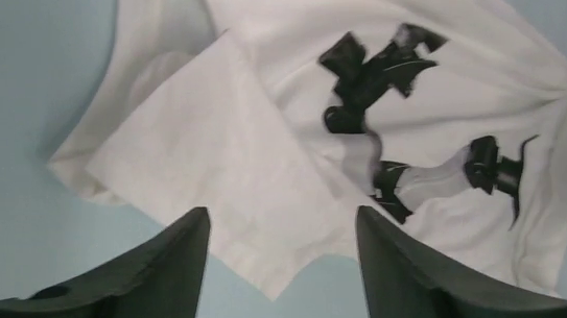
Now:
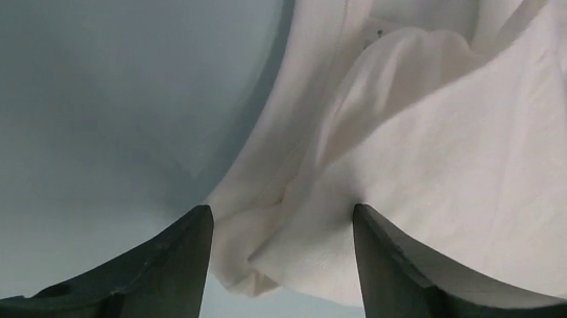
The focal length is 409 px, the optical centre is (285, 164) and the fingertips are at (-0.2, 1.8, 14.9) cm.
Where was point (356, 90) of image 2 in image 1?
[144, 78]
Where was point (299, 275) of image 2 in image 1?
[115, 181]
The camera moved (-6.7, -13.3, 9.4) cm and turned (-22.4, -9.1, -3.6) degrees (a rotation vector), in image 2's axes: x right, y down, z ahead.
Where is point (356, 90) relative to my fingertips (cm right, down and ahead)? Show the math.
Match in image 1: (144, 78)
Lens distortion: small
Corrected for the turn = (144, 78) rotated by (22.4, 9.1, 3.6) degrees = (207, -115)
Parallax in y = -115 - 90 = -205 px
Pixels from centre = -115 - 164 = -279 px
Depth = (focal length * move down - pixels from centre * move ahead) / parallax = (409 * (-13.3) - (-279) * 9.4) / (-205) = (-5439.7 - (-2622.6)) / (-205) = -2817.1 / (-205) = 13.7 cm
Right of the camera = (x - centre x) * depth / focal length = (356 - 285) * 13.7 / 409 = 2.4 cm
Down from the camera = (y - centre y) * depth / focal length = (90 - 164) * 13.7 / 409 = -2.5 cm
From the fingertips = (right, down, depth) - fingertips = (2.4, -2.5, 13.7) - (-0.2, 1.8, 14.9) = (2.6, -4.3, -1.2) cm
Between the fingers? no
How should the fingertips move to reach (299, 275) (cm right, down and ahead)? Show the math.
Match in image 1: (115, 181)
Lens distortion: small
Corrected for the turn = (115, 181) rotated by (22.4, 9.1, 3.6) degrees = (184, 9)
Parallax in y = 9 - 275 = -266 px
Pixels from centre = 9 - 164 = -155 px
Depth = (focal length * move down - pixels from centre * move ahead) / parallax = (409 * (-13.3) - (-155) * 9.4) / (-266) = (-5439.7 - (-1457)) / (-266) = -3982.7 / (-266) = 15.0 cm
Right of the camera = (x - centre x) * depth / focal length = (299 - 285) * 15.0 / 409 = 0.5 cm
Down from the camera = (y - centre y) * depth / focal length = (275 - 164) * 15.0 / 409 = 4.1 cm
From the fingertips = (right, down, depth) - fingertips = (0.5, 4.1, 15.0) - (-0.2, 1.8, 14.9) = (0.7, 2.3, 0.1) cm
Between the fingers? maybe
